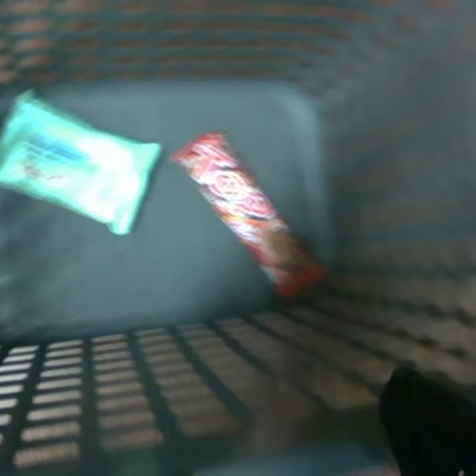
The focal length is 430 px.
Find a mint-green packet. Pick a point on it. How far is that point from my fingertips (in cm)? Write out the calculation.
Where the fingertips would meet: pixel (172, 390), depth ~ 9.5 cm
Mint-green packet: pixel (69, 164), depth ~ 37.6 cm
Forward = object depth - fingertip depth = 37.6 - 9.5 = 28.1 cm
Right of the fingertips ~ -9.3 cm
Down from the fingertips ~ -9.8 cm
Distance = sqrt(forward**2 + right**2 + down**2) = sqrt(28.1**2 + (-9.3)**2 + (-9.8)**2) = 31.2 cm
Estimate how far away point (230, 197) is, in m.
0.411
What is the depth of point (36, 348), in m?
0.356
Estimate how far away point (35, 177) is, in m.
0.369
